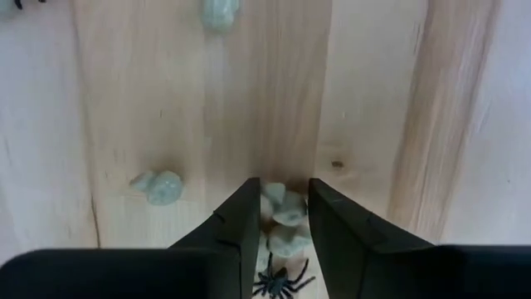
[request] From the wrist camera's point of view, how high or low is the spiky black spider at (275,285) relative to the gripper's aim?
(A) up: 0.043 m
(B) down: 0.043 m
[reply] B
[request] Along the viewing direction, how far away is the spiky black spider at (275,285)?
(A) 0.054 m
(B) 0.119 m
[reply] B
